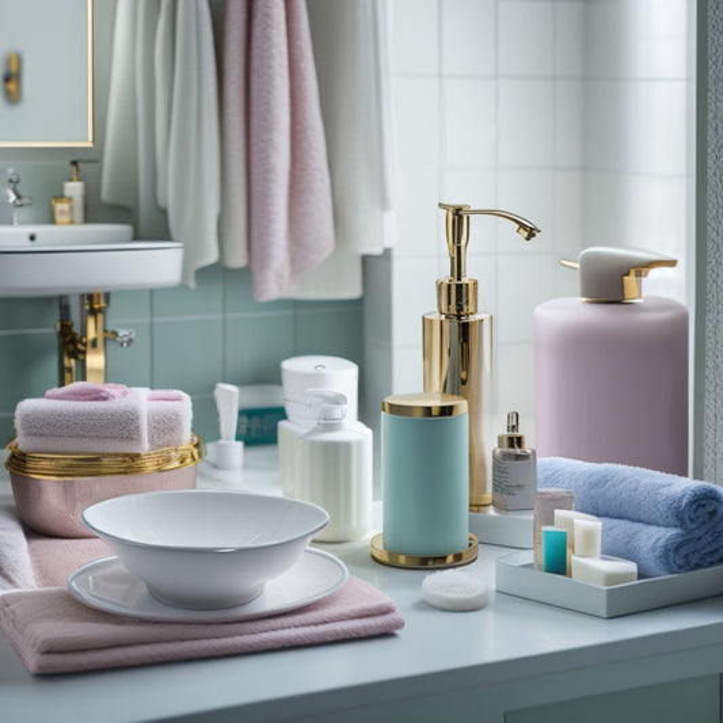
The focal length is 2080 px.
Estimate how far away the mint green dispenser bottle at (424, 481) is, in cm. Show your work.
Edge pixels: (424, 393), (424, 569)
Real span ~ 13.7 cm
Apparent span = 569 - 393 = 176 px
Depth = focal length * real span / apparent span = 2080 * 13.7 / 176 = 161.9 cm
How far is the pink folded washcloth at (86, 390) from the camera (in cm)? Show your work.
Edge pixels: (46, 391), (128, 391)
Real span ~ 6.9 cm
Apparent span = 128 - 46 = 82 px
Depth = focal length * real span / apparent span = 2080 * 6.9 / 82 = 175.0 cm
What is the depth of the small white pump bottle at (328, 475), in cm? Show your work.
Edge pixels: (332, 391), (332, 543)
Real span ~ 12.4 cm
Apparent span = 543 - 391 = 152 px
Depth = focal length * real span / apparent span = 2080 * 12.4 / 152 = 169.7 cm
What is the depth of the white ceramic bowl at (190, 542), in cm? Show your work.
Edge pixels: (83, 523), (327, 523)
Real span ~ 17.7 cm
Apparent span = 327 - 83 = 244 px
Depth = focal length * real span / apparent span = 2080 * 17.7 / 244 = 150.9 cm
